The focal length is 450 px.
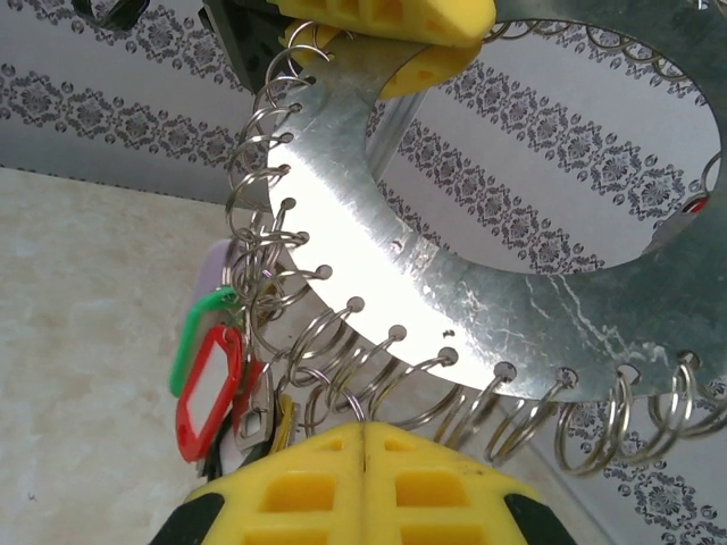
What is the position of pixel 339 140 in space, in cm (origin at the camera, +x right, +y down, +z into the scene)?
(-0.7, -3.7, 12.0)

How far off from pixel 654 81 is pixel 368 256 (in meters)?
0.615

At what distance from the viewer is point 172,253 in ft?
1.849

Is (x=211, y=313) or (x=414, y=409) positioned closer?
(x=211, y=313)

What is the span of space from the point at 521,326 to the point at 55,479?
345mm

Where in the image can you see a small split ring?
(361, 407)

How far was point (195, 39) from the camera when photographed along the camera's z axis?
24.13 inches

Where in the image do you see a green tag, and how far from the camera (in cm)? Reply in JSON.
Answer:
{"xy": [194, 342], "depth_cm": 13.7}

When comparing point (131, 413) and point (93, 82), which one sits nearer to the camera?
point (131, 413)

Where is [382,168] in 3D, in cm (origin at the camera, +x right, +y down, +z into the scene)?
(3.7, -21.7, 89.3)

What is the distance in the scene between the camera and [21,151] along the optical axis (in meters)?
0.593

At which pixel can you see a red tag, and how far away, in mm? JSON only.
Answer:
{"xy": [210, 392], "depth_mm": 127}

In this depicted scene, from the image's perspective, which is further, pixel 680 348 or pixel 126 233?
pixel 126 233

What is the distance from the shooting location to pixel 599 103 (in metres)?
0.592

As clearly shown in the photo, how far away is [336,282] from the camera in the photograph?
0.337ft

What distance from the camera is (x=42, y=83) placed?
55.9 cm

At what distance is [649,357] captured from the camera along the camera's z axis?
0.284ft

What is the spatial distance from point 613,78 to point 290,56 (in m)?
0.592

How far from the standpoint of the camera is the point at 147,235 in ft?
1.858

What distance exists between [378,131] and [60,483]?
2.416 ft

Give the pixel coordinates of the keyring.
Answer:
(454,308)
